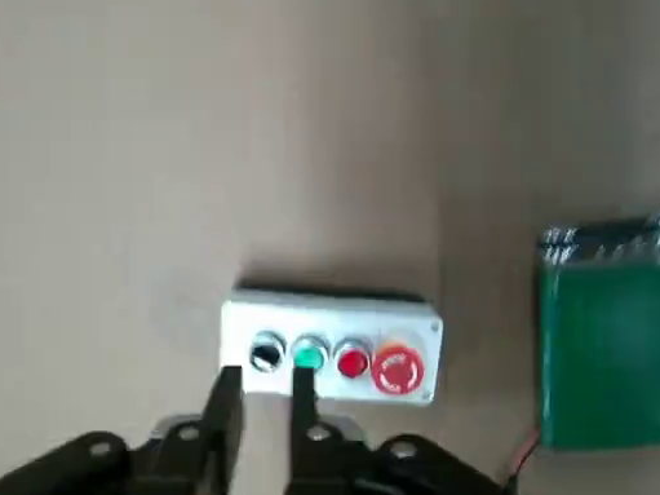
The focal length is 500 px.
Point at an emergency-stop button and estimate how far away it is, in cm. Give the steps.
Pixel: (398, 368)
Opposite edges: (372, 369), (424, 369)
Size in the image = 424 - 372 = 52 px
Real size: about 3.8 cm
Depth = focal length * real size / size in the image = 500 * 3.8 / 52 = 36.5 cm
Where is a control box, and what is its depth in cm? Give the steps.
Pixel: (372, 347)
Opposite edges: (221, 336), (439, 353)
Size in the image = sqrt((439 - 221)^2 + (353 - 336)^2) = 219 px
Real size: about 17.0 cm
Depth = focal length * real size / size in the image = 500 * 17.0 / 219 = 38.8 cm
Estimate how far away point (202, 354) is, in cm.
46.2
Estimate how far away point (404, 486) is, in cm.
9.8
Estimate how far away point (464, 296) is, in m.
0.448
